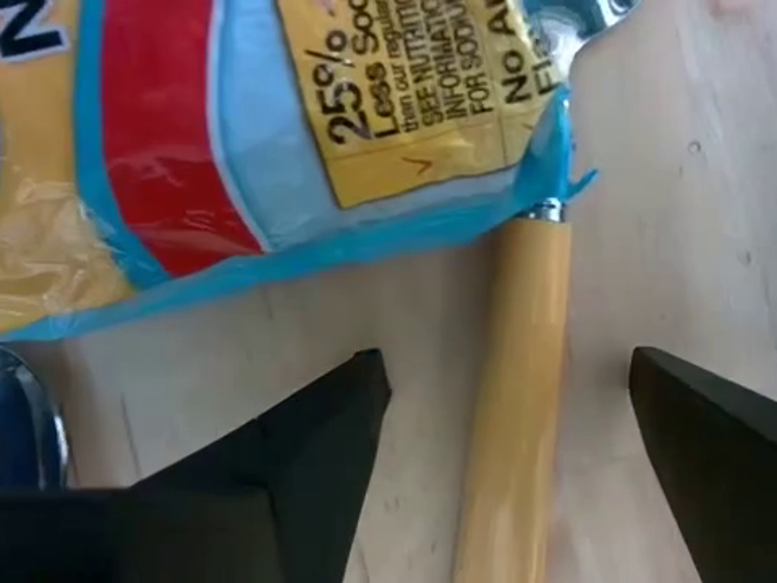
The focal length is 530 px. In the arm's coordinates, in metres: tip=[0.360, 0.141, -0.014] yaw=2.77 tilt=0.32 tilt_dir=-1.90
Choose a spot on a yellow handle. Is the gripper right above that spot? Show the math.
Yellow handle: pixel (509, 483)
Spot straight below the gripper: (518, 378)
Offset right in the image ~ -0.002 m
Offset up in the image ~ -0.016 m
Image right, in the arm's axes = (cos(yaw), sin(yaw)) = (cos(2.77), sin(2.77)) = (-0.932, 0.363)
Image up, in the arm's axes = (-sin(yaw), cos(yaw)) = (-0.363, -0.932)
Move = offset right * image right + offset up * image up = -0.002 * (-0.932, 0.363) + (-0.016) * (-0.363, -0.932) = (0.008, 0.014) m
Goal = tip + move = (0.360, 0.141) + (0.008, 0.014) = (0.368, 0.155) m
Distance to move = sqrt(0.008**2 + 0.014**2) = 0.016 m
Lined up (within 0.02 m)? 0.016 < 0.02, so yes
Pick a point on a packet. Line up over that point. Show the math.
Packet: pixel (214, 146)
Spot straight below the gripper: (518, 378)
Offset right in the image ~ -0.041 m
Offset up in the image ~ 0.038 m
Image right, in the arm's axes = (cos(yaw), sin(yaw)) = (cos(2.77), sin(2.77)) = (-0.932, 0.363)
Image up, in the arm's axes = (-sin(yaw), cos(yaw)) = (-0.363, -0.932)
Move = offset right * image right + offset up * image up = -0.041 * (-0.932, 0.363) + 0.038 * (-0.363, -0.932) = (0.024, -0.050) m
Goal = tip + move = (0.360, 0.141) + (0.024, -0.050) = (0.384, 0.091) m
Distance to move = sqrt(0.024**2 + (-0.050)**2) = 0.055 m
Lined up before the move (within 0.02 m)? 0.055 >= 0.02, so no
